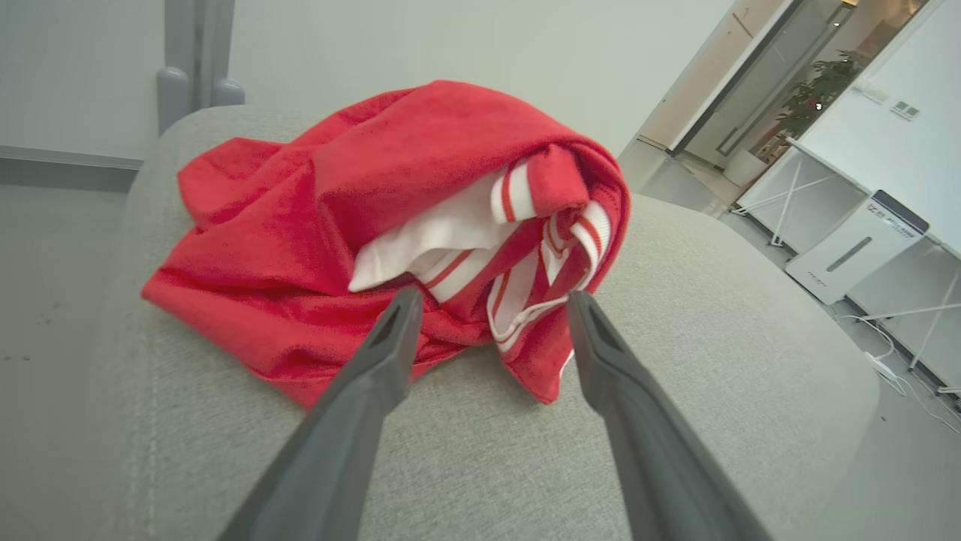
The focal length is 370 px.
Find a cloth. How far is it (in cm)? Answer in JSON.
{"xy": [438, 192], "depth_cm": 15.7}
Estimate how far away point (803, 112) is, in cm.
350.4
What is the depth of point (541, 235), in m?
0.164
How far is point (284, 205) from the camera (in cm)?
18.6
